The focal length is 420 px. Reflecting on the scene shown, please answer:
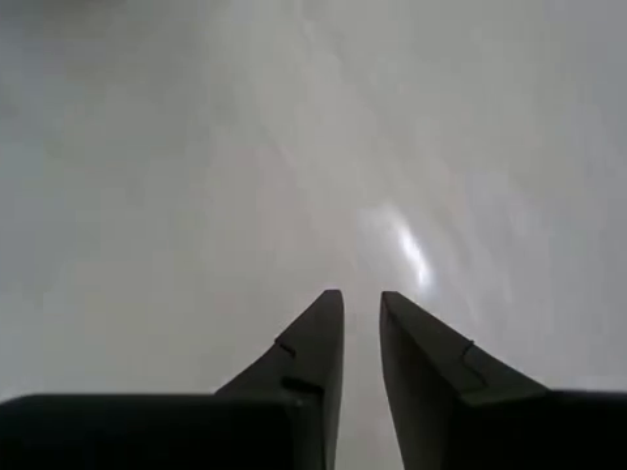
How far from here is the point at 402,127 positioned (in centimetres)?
28.8

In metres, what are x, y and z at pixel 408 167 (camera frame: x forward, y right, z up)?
(0.279, 0.063, 0.044)

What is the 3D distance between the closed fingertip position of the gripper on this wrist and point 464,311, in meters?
0.16

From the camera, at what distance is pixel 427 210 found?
10.60 inches

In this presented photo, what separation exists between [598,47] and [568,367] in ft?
0.72

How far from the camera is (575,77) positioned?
285 mm

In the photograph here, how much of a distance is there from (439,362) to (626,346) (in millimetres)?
234

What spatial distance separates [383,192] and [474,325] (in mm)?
100

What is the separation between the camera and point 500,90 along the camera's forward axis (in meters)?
0.29

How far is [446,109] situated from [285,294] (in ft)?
0.55

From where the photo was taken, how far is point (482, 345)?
0.24m

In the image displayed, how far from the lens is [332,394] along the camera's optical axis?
0.07 m

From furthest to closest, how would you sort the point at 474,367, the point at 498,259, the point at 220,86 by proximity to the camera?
the point at 220,86 → the point at 498,259 → the point at 474,367

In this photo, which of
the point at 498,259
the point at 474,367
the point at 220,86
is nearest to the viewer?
the point at 474,367

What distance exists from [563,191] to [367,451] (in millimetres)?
198

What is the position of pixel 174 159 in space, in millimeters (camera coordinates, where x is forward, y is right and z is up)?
(298, -98, 53)

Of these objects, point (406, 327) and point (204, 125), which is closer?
point (406, 327)

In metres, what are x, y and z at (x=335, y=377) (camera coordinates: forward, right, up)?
(0.072, 0.004, -0.024)

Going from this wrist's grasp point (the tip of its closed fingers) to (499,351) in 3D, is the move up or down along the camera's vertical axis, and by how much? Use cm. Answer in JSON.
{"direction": "down", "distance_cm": 4.8}

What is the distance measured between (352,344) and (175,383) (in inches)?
4.30

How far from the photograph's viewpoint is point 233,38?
0.32 meters

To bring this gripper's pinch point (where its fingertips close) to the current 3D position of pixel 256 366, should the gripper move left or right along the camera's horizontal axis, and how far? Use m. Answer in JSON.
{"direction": "left", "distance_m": 0.021}

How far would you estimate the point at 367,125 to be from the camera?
291 millimetres

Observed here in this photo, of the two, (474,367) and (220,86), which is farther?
(220,86)

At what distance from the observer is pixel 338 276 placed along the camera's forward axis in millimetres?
263

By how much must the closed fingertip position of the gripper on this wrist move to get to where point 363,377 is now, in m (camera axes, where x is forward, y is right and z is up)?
(0.135, 0.017, -0.064)

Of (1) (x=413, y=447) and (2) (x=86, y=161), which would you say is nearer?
(1) (x=413, y=447)
